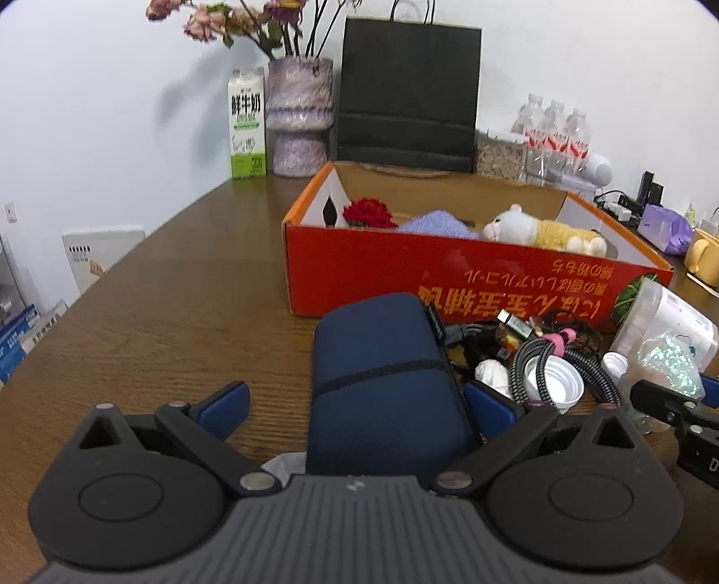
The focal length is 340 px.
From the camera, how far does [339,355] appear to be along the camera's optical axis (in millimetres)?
166

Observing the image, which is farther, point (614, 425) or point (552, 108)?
point (552, 108)

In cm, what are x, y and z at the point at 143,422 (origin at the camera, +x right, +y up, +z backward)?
(-6.6, -3.7, -8.3)

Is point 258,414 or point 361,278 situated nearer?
point 258,414

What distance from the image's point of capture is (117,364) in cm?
19.5

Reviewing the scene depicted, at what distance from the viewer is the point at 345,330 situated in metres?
0.181

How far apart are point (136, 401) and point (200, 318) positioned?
0.295ft

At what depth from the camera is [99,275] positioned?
91.4 cm

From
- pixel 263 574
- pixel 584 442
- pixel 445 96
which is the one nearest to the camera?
pixel 263 574

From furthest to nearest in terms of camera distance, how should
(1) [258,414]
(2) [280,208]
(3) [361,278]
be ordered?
(2) [280,208] > (3) [361,278] > (1) [258,414]

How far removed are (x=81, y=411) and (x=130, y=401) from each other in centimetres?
4.1

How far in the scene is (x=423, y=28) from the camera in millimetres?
457

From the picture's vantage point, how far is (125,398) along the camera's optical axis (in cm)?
17.2

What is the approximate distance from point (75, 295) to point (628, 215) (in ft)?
5.936

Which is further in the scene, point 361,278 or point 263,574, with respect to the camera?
point 361,278

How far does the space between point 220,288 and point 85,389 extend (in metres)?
0.149

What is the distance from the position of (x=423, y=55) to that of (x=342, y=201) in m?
0.373

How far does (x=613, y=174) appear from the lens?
2.130ft

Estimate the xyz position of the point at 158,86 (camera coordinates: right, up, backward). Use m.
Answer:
(-0.501, 0.539, -0.606)

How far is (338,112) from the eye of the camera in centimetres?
55.7

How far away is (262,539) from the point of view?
0.042 metres

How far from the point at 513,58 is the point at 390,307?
0.725 m

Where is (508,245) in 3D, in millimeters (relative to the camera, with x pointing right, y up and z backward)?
(97, 35, -198)
